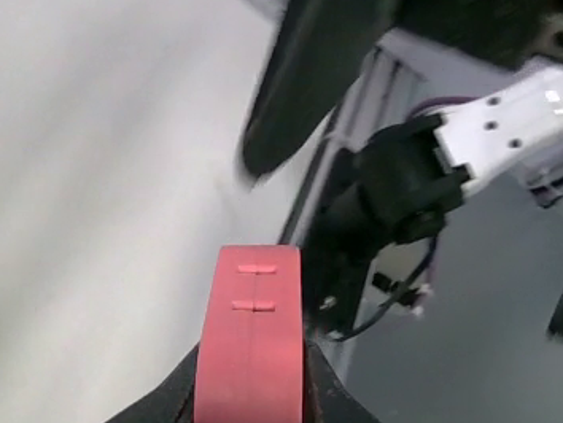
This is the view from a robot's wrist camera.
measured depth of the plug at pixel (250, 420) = 0.091 meters
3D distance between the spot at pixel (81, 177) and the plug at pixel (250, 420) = 0.426 meters
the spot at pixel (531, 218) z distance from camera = 0.787 meters
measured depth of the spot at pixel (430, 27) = 0.181 meters
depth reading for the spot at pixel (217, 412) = 0.092 meters
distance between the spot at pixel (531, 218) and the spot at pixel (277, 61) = 0.725 meters
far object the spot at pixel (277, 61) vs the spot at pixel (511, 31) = The spot at pixel (511, 31)
